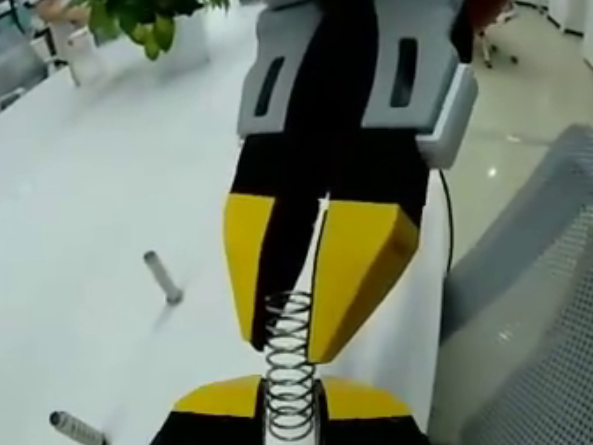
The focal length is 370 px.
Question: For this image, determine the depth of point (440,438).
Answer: 220 mm

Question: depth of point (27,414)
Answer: 226 mm

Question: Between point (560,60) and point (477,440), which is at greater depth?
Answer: point (560,60)

